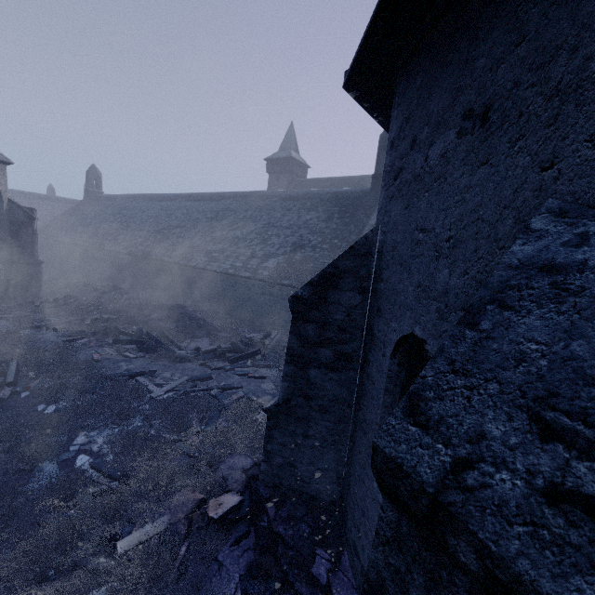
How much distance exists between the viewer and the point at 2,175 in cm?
1573

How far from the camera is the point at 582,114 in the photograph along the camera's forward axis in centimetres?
149

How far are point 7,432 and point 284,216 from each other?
1739cm

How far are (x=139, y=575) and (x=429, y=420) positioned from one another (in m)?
5.16

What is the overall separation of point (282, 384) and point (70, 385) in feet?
25.9

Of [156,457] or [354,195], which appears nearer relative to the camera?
[156,457]

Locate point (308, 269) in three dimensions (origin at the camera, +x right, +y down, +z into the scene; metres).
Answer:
(0.56, -1.49, 15.64)

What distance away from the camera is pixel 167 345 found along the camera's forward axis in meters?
12.1

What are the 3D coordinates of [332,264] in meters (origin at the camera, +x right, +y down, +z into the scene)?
(0.50, -0.47, 4.23)

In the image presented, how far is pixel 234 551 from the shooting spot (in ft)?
13.8

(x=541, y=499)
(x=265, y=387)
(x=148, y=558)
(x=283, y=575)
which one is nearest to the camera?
(x=541, y=499)

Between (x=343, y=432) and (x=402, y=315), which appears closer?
(x=402, y=315)

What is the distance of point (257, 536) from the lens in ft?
14.3

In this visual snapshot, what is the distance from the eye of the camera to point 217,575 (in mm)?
3961

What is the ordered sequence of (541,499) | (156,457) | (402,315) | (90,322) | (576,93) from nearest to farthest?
(541,499), (576,93), (402,315), (156,457), (90,322)

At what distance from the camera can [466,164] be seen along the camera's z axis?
2.39m

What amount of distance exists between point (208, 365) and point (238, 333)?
14.1 feet

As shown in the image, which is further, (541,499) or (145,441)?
(145,441)

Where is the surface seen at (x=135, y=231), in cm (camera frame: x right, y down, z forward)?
(-1512, -611, 2772)

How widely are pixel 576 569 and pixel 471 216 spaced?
2126 millimetres

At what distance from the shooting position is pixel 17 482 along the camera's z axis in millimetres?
5355

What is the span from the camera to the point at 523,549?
75 cm

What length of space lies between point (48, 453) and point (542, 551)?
8085mm
